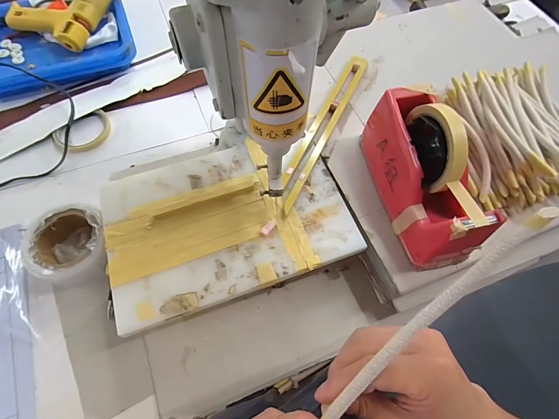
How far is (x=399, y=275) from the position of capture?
37.1 centimetres

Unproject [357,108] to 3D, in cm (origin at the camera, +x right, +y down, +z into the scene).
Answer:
(11.9, -15.6, 48.2)

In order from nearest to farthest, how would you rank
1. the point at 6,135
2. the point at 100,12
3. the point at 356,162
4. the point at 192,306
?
the point at 192,306 < the point at 356,162 < the point at 6,135 < the point at 100,12

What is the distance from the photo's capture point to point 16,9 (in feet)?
1.87

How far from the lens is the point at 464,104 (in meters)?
0.45

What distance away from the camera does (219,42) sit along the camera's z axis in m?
0.20

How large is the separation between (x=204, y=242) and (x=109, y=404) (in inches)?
8.23

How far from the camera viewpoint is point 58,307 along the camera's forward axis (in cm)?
40.1

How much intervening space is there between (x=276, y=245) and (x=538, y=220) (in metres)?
0.26

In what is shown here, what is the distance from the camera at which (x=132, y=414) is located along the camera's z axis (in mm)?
358

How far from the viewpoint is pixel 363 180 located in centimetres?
42.6

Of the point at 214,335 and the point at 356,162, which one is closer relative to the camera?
the point at 214,335

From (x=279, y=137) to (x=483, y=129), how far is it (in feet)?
1.04

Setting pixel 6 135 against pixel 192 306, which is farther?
pixel 6 135

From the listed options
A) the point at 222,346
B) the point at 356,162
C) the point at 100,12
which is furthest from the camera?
the point at 100,12

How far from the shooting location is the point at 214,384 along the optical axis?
374 millimetres

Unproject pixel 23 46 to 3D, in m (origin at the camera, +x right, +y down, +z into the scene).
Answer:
(-0.468, -0.298, 0.574)

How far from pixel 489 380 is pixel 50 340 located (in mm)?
1373

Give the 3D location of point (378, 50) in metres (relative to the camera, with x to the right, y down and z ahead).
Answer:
(0.171, -0.275, 0.542)

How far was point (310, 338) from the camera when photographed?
0.40 meters

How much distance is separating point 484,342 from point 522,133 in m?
1.03

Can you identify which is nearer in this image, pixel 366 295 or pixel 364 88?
pixel 366 295

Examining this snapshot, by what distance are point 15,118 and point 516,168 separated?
745mm
